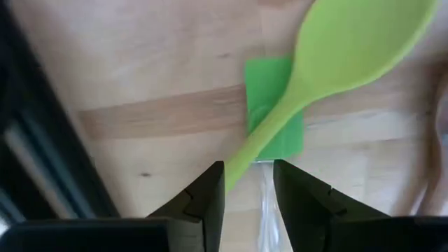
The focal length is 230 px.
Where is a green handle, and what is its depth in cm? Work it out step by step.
Position in the image: (285, 109)
Edges: (251, 133), (265, 146)
Size in the image = √((265 − 251)² + (146 − 133)²) = 19 px
True size ≈ 1.0 cm
Depth = focal length × true size / size in the image = 230 × 1.0 / 19 = 12.1 cm
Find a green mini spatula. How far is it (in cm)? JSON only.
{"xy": [360, 34], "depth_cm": 10.4}
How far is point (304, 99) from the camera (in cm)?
11.6
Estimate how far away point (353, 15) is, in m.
0.103
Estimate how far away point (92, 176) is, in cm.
16.4
